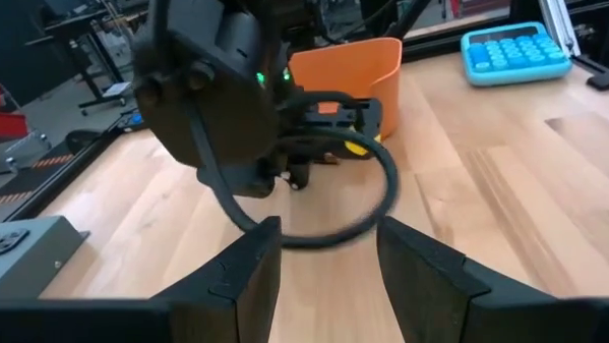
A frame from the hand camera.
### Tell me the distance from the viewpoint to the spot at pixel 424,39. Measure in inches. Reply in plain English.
In this image, the depth of the spot at pixel 424,39 is roughly 23 in.

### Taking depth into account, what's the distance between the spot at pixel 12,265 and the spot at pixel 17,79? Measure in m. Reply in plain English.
The Euclidean distance from the spot at pixel 12,265 to the spot at pixel 17,79 measures 4.60 m.

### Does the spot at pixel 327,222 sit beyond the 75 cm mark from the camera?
nope

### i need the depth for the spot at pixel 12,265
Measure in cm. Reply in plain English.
The distance between the lens and the spot at pixel 12,265 is 31 cm.

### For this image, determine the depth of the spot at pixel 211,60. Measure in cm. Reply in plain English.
The spot at pixel 211,60 has a depth from the camera of 14 cm.

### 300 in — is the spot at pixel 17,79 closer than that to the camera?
yep

